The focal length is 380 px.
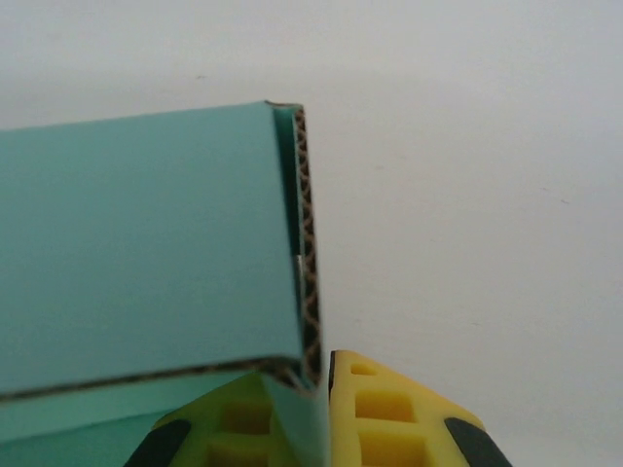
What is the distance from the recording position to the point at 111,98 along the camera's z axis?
0.144m

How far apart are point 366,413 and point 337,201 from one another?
0.083m

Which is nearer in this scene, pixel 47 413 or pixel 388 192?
pixel 47 413

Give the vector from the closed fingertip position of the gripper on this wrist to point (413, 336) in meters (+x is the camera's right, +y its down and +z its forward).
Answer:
(0.034, 0.000, 0.038)

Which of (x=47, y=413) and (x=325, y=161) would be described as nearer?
(x=47, y=413)

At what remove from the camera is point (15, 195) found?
9.8 cm

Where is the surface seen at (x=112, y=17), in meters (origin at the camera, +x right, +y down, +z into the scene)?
(-0.082, -0.088, 0.153)

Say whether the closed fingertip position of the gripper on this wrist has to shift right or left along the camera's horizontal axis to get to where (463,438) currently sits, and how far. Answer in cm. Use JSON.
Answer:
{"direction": "right", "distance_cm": 2.2}

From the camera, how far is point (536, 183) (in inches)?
5.93

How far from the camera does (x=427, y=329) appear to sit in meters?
0.133

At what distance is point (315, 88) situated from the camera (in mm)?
153

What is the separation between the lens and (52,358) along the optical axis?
0.266 feet

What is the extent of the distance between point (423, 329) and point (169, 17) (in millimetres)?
158

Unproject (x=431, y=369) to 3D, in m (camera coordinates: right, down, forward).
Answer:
(0.040, 0.047, 0.130)

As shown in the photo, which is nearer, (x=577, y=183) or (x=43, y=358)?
(x=43, y=358)

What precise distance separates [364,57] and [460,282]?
0.099m

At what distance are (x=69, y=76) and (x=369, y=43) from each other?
12.0 cm

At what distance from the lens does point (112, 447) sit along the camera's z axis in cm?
10.5

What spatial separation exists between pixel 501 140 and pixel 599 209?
1.85 inches

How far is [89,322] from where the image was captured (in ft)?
0.276

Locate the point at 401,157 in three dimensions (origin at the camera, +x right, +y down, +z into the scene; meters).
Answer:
(0.034, -0.030, 0.148)

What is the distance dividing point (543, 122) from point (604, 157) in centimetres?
2.9

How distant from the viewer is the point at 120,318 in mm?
85

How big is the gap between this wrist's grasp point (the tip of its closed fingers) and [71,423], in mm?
68

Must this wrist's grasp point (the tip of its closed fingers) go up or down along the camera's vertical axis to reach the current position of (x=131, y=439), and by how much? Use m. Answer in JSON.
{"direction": "down", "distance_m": 0.022}
